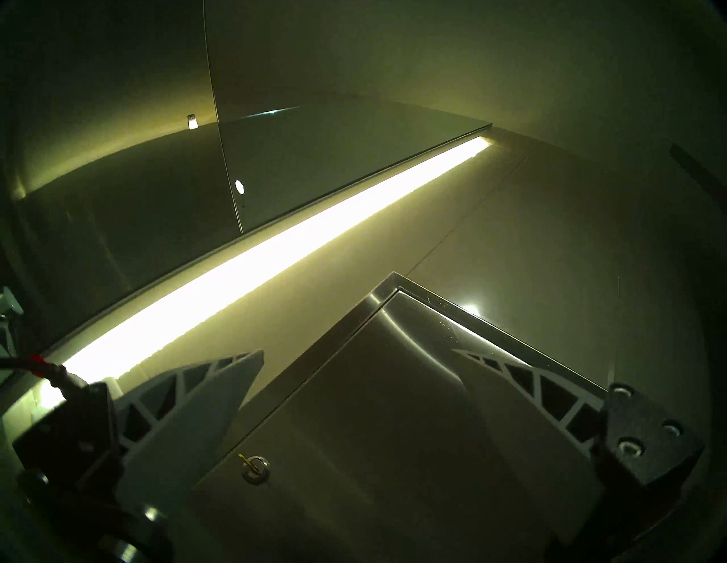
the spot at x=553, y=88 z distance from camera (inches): 38.7
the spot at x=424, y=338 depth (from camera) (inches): 12.2
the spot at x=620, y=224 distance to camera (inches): 23.2
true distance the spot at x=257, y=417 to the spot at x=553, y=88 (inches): 59.3
